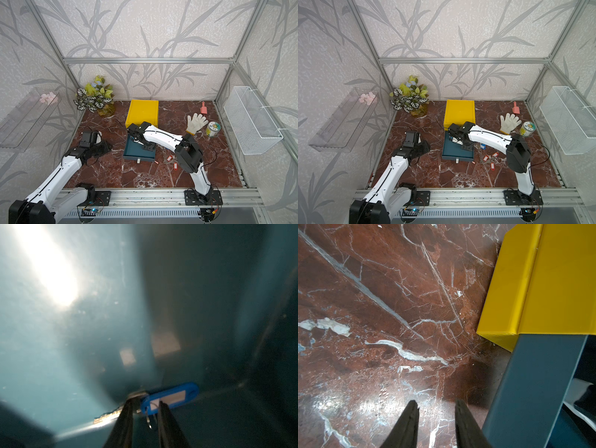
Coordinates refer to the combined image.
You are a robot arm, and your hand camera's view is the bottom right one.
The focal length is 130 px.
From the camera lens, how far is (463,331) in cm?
22.7

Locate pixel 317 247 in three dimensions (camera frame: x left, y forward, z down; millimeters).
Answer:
(140, 122, -89)

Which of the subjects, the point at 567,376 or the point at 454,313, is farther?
the point at 454,313

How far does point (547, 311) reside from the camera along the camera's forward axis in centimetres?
15.2

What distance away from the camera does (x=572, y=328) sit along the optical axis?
0.13m

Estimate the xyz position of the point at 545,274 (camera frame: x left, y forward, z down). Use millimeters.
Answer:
(-122, 167, -73)

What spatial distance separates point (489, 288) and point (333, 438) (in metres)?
0.31

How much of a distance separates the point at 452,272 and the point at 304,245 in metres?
0.18

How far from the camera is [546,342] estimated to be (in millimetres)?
147

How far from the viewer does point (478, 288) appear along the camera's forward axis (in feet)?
0.80

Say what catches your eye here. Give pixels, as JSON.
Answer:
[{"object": "drawer", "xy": [529, 389]}]

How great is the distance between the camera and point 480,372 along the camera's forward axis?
9.90 inches

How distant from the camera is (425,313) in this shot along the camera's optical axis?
0.19 meters

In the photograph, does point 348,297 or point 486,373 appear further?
point 486,373

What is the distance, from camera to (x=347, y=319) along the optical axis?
0.453 ft

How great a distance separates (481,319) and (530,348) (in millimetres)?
93

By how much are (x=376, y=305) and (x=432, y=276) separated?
0.301ft
